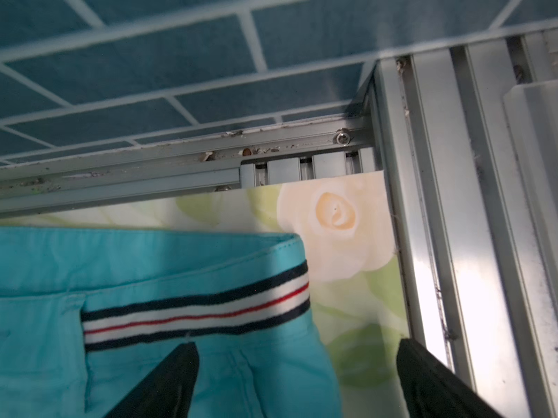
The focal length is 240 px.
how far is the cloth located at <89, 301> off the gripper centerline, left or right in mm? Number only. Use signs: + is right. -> -115
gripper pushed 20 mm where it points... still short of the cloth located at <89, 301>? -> yes
